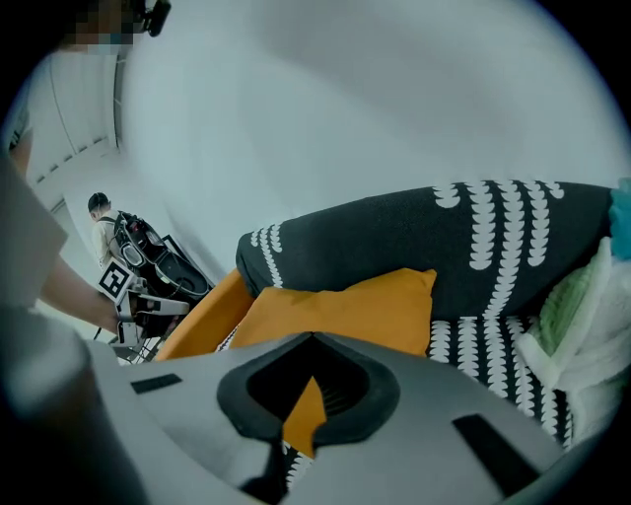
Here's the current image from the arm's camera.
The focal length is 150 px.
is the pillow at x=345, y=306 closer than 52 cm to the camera yes
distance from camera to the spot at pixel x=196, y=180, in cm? 57.8
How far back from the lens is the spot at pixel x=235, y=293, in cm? 62.0
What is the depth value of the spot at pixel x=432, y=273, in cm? 25.6
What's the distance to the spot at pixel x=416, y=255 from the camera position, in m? 0.268
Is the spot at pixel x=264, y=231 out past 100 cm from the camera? no
